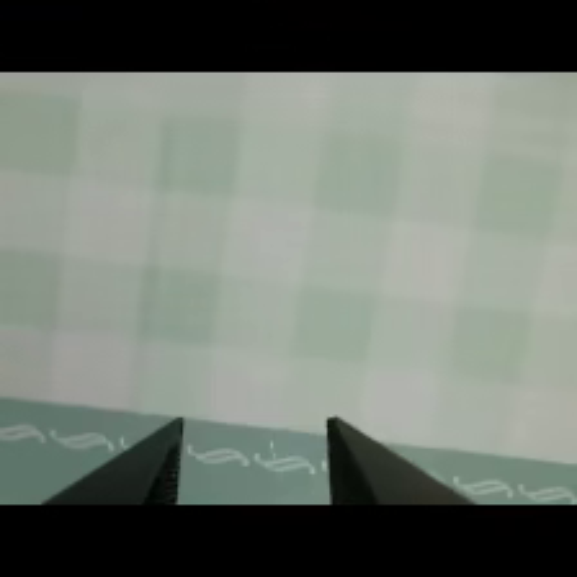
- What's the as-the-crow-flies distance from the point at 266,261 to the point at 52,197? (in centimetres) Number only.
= 11.5
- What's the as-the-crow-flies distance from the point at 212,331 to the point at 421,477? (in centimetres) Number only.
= 18.3
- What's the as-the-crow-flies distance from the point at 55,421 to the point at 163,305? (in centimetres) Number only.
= 8.6
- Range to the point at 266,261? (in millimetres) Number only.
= 311
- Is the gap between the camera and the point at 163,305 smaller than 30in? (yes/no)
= Yes
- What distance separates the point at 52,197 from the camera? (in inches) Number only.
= 12.0
